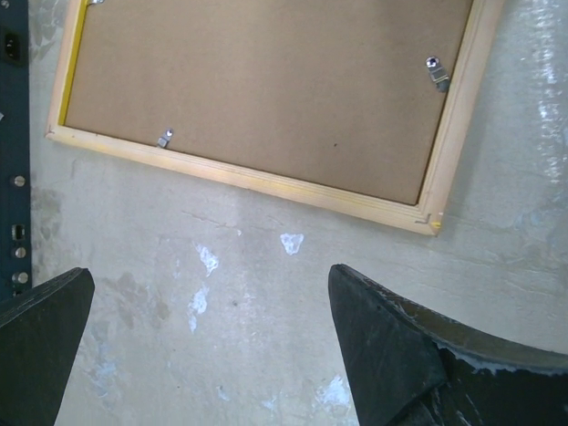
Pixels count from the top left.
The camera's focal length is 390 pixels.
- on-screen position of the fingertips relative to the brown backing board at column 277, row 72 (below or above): below
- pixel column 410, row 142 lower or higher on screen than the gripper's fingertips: higher
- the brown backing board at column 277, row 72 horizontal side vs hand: right
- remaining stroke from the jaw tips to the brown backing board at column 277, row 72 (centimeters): 19
